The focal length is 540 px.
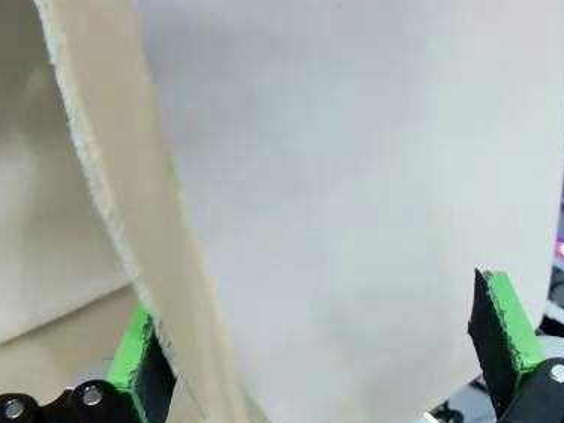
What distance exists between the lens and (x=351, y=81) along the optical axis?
38.3 centimetres

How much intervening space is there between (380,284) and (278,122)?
0.631 ft

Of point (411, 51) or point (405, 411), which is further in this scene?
point (405, 411)

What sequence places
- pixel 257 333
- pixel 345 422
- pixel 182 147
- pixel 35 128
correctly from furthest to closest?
pixel 345 422 > pixel 257 333 > pixel 182 147 > pixel 35 128

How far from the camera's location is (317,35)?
0.354m

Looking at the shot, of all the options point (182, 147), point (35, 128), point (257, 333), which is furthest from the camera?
point (257, 333)

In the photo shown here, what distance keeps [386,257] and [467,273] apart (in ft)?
0.429

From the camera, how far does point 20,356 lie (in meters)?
0.303

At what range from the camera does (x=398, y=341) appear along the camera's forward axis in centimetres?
53.0

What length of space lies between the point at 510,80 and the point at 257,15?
0.274 meters

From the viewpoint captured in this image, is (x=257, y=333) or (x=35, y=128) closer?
(x=35, y=128)

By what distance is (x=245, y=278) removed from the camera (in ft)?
1.315

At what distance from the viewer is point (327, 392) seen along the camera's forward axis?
502 mm

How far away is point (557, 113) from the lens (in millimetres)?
536

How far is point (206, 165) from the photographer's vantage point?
0.350m

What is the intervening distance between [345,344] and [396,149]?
184mm

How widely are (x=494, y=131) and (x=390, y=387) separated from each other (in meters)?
0.286

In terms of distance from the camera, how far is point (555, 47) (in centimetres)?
49.7

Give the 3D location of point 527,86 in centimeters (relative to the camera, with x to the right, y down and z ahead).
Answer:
(24.2, -12.1, 49.2)

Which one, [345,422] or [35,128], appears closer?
[35,128]

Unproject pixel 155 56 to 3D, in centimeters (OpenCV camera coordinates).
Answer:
(-7.5, -9.0, 30.6)

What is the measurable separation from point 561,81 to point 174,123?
42.1cm

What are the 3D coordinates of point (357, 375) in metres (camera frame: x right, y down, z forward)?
(0.073, 0.161, 0.516)
